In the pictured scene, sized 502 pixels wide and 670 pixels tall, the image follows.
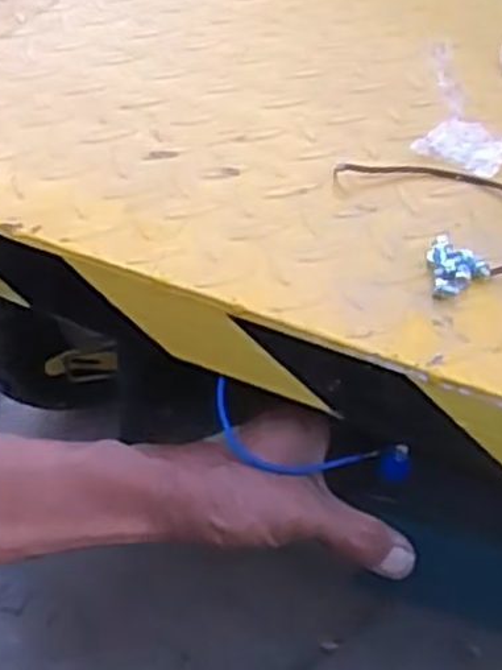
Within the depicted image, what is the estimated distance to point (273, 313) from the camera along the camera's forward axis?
0.429 meters

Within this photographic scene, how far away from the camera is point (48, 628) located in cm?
79.1

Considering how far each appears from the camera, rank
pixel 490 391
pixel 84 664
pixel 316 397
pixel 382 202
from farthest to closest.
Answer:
pixel 84 664, pixel 382 202, pixel 316 397, pixel 490 391

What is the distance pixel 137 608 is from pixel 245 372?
42.9 cm

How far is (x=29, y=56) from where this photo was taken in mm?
592

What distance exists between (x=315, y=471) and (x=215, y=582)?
1.302ft

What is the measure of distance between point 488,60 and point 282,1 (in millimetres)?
160

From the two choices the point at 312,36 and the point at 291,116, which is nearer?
the point at 291,116

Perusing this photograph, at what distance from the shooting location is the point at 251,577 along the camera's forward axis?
825 mm

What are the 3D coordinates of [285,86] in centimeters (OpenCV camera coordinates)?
(2.1, -15.3, 57.2)

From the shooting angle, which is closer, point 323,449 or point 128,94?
point 323,449

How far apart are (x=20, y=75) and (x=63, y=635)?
0.470 metres

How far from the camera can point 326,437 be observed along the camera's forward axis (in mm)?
465

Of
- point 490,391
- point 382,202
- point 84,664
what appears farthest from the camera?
point 84,664

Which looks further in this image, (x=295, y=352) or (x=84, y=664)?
(x=84, y=664)

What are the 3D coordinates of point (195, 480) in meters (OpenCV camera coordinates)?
(-0.027, 0.072, 0.451)

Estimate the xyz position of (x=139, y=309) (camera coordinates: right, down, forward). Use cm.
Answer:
(-5.6, -1.3, 46.3)

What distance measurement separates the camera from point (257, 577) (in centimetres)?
82.5

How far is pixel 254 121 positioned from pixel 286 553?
1.424 ft

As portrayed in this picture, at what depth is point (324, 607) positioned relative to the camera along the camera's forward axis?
2.616 ft

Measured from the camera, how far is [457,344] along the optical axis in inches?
16.29

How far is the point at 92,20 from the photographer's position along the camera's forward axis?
62.7cm

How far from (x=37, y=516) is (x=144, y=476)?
53 millimetres
